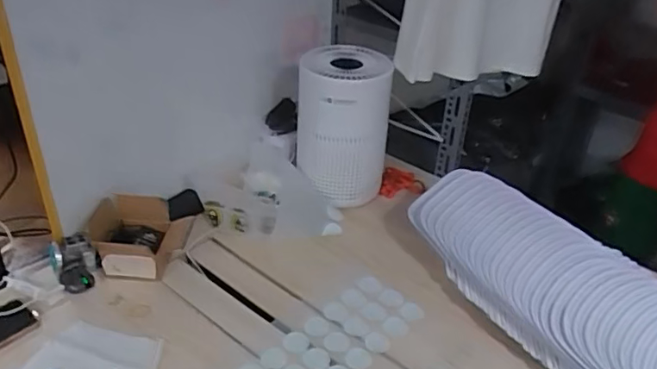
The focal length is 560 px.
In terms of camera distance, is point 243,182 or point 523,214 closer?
point 523,214

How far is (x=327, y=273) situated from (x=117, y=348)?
1.289 ft

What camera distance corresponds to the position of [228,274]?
3.421 feet

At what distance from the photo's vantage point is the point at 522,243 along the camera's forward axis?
924mm

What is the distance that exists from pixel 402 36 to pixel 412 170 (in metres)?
0.400

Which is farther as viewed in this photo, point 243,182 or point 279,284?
point 243,182

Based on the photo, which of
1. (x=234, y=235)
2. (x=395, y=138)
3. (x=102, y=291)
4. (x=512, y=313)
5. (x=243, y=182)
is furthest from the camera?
(x=395, y=138)

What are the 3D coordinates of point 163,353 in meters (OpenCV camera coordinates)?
(-0.266, 0.272, 0.895)

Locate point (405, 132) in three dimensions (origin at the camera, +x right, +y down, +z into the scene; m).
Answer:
(0.196, -0.132, 1.410)

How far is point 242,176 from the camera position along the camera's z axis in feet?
4.208

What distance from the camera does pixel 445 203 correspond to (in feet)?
3.426

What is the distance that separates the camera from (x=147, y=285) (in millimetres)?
994

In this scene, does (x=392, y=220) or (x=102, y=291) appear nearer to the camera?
(x=102, y=291)

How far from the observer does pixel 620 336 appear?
79.1cm

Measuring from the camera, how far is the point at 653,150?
4.343 ft

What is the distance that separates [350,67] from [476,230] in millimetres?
419

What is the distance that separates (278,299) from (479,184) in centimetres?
42.9

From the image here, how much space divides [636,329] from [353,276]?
0.479m

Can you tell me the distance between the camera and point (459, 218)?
3.298ft

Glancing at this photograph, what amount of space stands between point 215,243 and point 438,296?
446 millimetres

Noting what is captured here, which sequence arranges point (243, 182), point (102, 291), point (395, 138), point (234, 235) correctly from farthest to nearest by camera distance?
1. point (395, 138)
2. point (243, 182)
3. point (234, 235)
4. point (102, 291)

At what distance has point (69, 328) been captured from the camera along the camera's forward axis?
0.930 metres

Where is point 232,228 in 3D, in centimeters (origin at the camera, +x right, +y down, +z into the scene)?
(-19.7, 8.9, 113.8)
